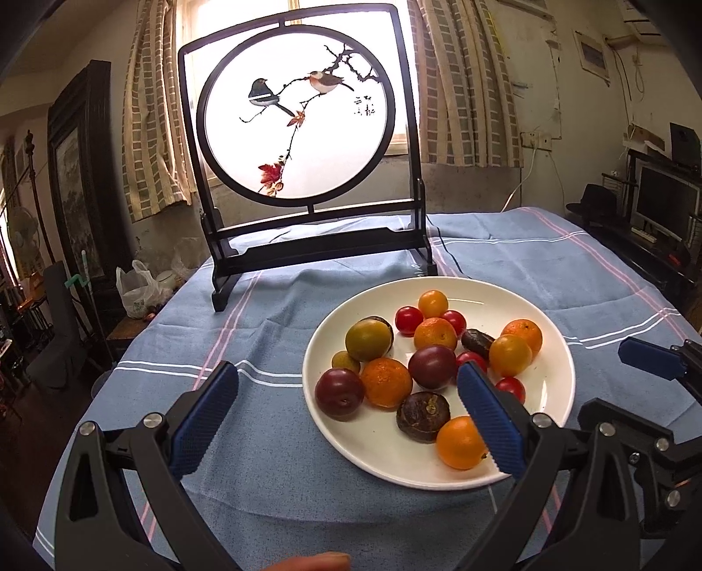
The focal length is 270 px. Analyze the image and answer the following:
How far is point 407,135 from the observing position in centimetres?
35.4

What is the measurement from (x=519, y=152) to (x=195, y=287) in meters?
1.123

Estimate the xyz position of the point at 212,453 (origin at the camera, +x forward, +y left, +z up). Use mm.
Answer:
(176, 114, -140)

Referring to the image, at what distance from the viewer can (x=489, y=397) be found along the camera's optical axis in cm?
8.1

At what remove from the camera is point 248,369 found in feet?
0.852

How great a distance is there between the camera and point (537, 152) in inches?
34.86

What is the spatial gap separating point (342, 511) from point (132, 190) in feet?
3.917

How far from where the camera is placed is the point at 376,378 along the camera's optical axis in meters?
0.202

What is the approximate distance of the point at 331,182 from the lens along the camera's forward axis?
1.270 feet

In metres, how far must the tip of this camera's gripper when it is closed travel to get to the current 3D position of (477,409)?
0.067

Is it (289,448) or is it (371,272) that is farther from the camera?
(371,272)

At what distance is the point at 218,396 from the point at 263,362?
202mm

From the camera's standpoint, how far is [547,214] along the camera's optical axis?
0.565 m

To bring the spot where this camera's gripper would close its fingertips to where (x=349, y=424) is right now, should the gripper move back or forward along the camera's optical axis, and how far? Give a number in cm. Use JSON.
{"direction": "forward", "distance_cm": 6.8}

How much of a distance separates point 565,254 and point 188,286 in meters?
0.739

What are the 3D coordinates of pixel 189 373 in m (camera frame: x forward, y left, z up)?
(0.270, 0.187, -0.100)

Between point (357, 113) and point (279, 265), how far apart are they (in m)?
0.273

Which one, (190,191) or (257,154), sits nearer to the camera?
(257,154)

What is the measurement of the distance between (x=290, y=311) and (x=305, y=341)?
64 millimetres

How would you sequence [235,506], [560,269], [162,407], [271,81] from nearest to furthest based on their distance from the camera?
[235,506] → [162,407] → [271,81] → [560,269]

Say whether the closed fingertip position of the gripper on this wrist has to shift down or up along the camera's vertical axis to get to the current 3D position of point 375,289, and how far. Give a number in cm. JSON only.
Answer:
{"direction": "up", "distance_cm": 3.4}

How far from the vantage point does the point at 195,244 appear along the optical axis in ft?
3.683

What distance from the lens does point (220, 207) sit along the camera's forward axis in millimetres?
1096

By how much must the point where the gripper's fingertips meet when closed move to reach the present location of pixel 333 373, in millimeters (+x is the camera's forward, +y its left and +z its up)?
(68, 10, -30)

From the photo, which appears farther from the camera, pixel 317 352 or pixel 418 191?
pixel 418 191

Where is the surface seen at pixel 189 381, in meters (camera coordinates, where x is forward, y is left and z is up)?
(0.259, 0.181, -0.106)

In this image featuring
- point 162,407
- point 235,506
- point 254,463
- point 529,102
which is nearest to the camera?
point 235,506
